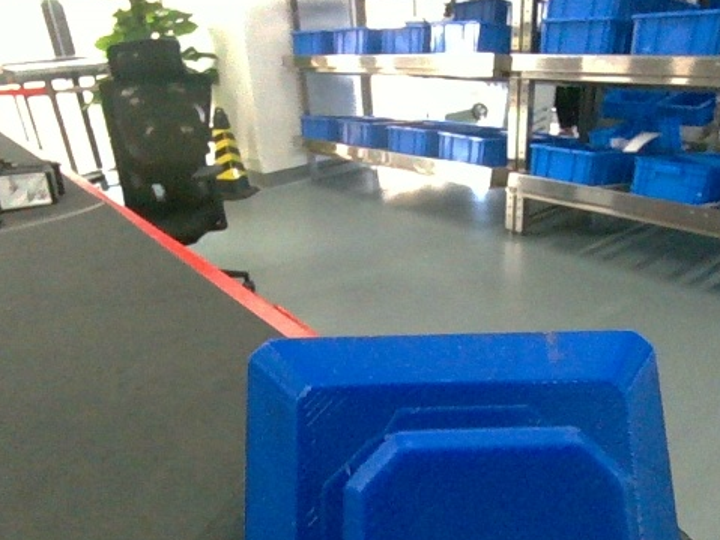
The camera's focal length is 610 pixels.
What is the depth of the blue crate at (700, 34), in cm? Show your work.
True span: about 15.4 cm
Opposite edges: (700, 11), (700, 54)
Apparent span = 54 - 11 = 43 px
Depth = focal length * true span / apparent span = 610 * 15.4 / 43 = 218.5 cm
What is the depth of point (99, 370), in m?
0.715
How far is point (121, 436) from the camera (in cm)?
59.3
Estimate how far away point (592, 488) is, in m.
0.061
